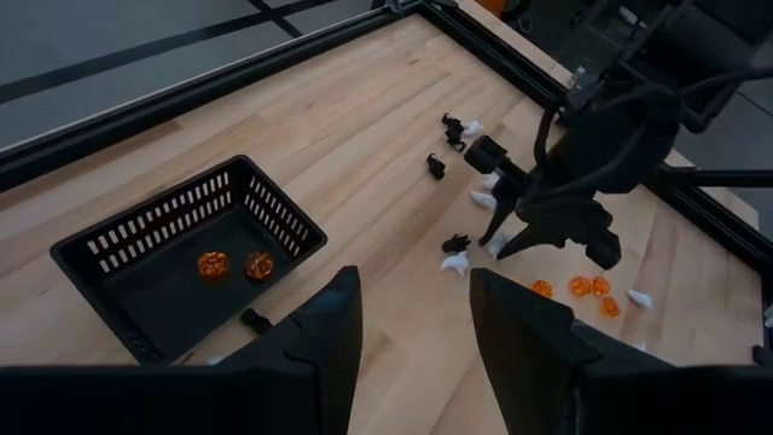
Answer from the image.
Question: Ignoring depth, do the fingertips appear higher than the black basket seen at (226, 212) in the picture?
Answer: No

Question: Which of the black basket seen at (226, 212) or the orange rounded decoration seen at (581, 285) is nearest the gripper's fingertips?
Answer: The black basket

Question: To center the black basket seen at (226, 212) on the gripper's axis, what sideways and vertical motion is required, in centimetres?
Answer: Left 16 centimeters and down 6 centimeters

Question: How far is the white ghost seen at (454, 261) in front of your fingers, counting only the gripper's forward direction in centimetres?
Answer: 28 centimeters

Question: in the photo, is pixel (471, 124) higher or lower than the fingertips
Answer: Higher

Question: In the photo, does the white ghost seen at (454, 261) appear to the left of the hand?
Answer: No

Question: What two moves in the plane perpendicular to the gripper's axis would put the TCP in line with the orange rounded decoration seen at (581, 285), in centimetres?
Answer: Right 22 centimeters and down 18 centimeters

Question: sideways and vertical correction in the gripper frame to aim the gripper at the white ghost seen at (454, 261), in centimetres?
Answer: Right 6 centimeters and down 13 centimeters

